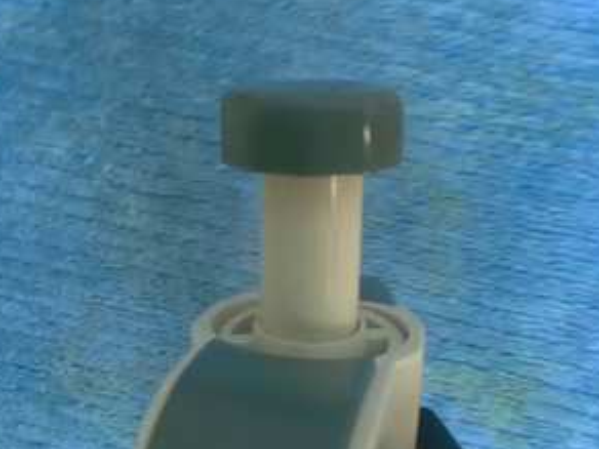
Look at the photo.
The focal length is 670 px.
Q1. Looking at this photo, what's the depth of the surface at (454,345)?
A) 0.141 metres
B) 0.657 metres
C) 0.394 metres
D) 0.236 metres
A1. D

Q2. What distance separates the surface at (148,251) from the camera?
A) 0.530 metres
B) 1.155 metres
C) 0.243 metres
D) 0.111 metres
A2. C

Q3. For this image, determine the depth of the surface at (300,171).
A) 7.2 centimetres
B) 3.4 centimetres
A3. A

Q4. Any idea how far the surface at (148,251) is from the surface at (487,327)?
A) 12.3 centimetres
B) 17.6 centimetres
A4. A

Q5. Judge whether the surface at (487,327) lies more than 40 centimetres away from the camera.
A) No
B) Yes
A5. A

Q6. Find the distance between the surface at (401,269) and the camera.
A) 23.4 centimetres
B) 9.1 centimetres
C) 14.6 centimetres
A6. A

